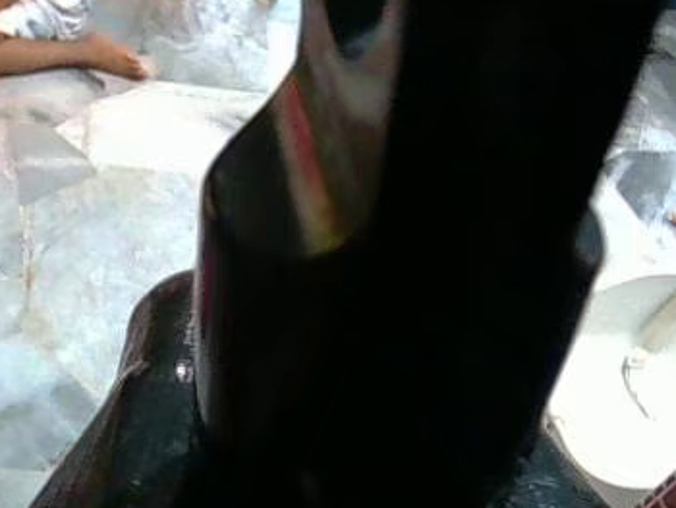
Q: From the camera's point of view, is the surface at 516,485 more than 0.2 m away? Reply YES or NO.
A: NO
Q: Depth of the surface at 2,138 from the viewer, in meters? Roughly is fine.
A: The surface at 2,138 sits about 1.30 m away.
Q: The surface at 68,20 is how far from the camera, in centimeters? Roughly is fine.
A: Somewhere near 151 cm.
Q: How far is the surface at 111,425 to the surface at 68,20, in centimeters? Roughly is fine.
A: 160 cm
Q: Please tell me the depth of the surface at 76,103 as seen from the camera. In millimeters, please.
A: The depth is 1441 mm.
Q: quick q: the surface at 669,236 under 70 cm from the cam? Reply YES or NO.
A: NO
